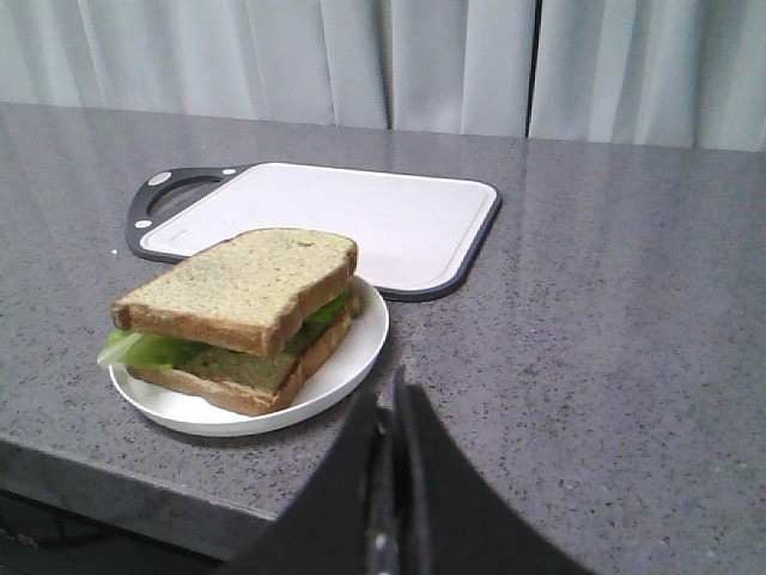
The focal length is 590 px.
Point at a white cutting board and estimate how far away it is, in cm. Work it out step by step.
Location: (415, 227)
Edge pixels: (176, 214), (479, 243)
Apparent size = √((479 - 176)² + (243 - 214)²) = 304 px
True size ≈ 30.9 cm
Distance = focal length · true size / apparent size = 590 · 30.9 / 304 = 60.0 cm
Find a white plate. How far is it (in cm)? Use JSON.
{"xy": [182, 412], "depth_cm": 35.6}
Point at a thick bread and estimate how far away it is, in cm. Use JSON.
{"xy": [241, 296], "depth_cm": 34.6}
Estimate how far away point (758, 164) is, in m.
0.672
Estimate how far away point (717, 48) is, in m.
0.675
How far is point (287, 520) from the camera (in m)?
0.072
